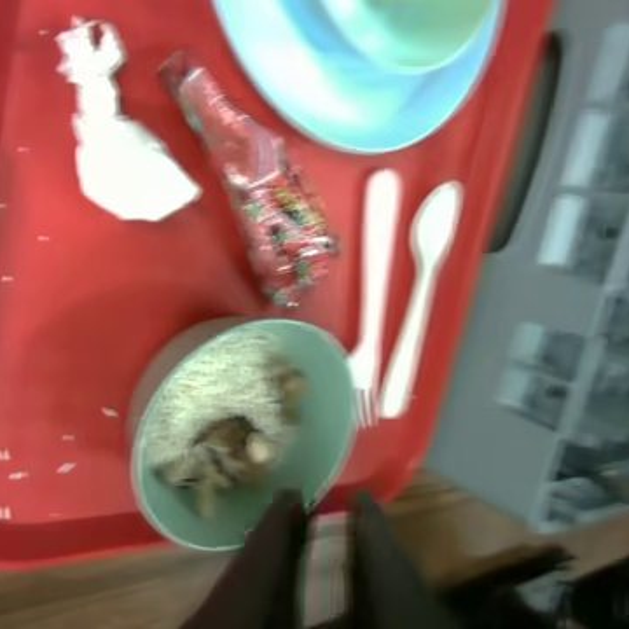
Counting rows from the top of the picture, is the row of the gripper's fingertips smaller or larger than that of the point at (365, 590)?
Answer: The row number is smaller for the gripper's fingertips.
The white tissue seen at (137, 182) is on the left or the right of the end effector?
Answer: Left.
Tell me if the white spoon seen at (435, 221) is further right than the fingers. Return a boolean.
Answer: true
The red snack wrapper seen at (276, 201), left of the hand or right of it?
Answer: Hmm, left.
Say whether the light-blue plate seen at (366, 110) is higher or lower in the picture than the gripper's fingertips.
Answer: In the picture, the light-blue plate seen at (366, 110) appears higher than the gripper's fingertips.
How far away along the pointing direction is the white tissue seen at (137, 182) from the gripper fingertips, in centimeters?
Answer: Looks like 15.5 cm.
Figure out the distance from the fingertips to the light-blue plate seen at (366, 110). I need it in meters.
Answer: Distance is 0.255 m.
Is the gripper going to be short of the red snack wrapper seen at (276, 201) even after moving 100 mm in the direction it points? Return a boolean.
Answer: true
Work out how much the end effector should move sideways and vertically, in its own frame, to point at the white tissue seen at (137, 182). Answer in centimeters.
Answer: Go 7.6 cm left and 2.1 cm up.
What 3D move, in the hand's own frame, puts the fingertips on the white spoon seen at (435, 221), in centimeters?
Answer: It's 6.7 cm right, 3.0 cm down and 27.3 cm forward.
